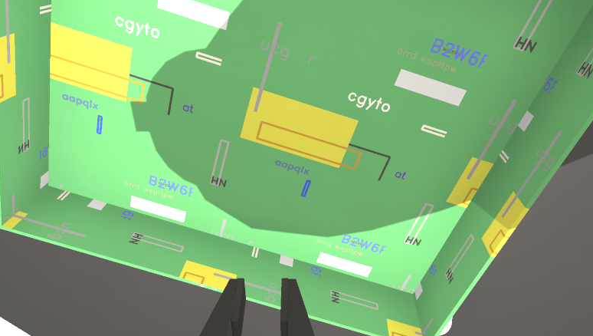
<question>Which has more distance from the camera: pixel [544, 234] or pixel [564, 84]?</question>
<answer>Pixel [544, 234]</answer>
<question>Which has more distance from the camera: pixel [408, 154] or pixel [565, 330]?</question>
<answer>Pixel [565, 330]</answer>
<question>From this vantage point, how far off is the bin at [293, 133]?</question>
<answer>About 28.9 centimetres</answer>
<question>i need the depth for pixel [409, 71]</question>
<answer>About 26.4 centimetres</answer>
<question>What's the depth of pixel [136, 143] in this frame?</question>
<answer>About 30.2 centimetres</answer>
